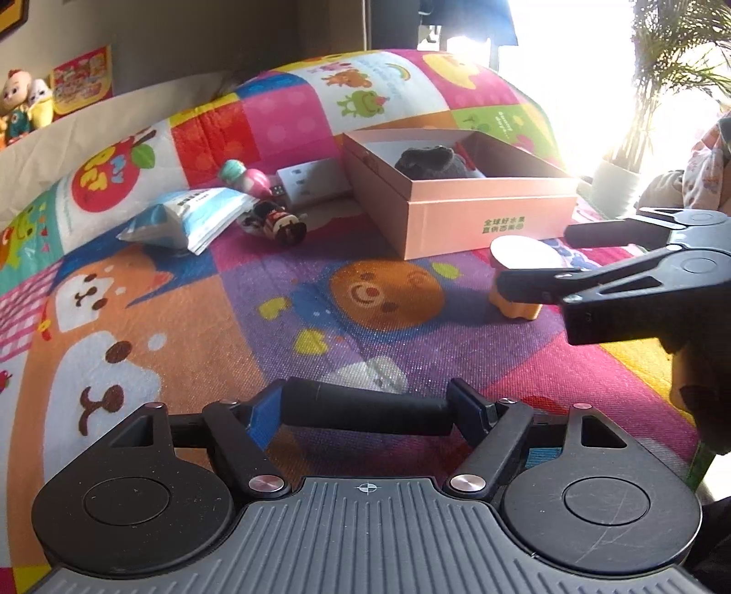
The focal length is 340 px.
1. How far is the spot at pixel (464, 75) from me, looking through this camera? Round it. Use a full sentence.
The spot at pixel (464, 75) appears at a camera distance of 50 cm.
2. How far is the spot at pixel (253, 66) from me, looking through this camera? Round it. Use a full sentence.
The spot at pixel (253, 66) appears at a camera distance of 84 cm.
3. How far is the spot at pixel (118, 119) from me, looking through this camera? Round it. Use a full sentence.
The spot at pixel (118, 119) appears at a camera distance of 69 cm.
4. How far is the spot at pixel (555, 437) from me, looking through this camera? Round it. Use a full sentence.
The spot at pixel (555, 437) appears at a camera distance of 8 cm.
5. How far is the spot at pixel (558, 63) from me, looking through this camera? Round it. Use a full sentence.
The spot at pixel (558, 63) appears at a camera distance of 167 cm.
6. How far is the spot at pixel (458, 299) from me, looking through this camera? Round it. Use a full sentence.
The spot at pixel (458, 299) appears at a camera distance of 24 cm.
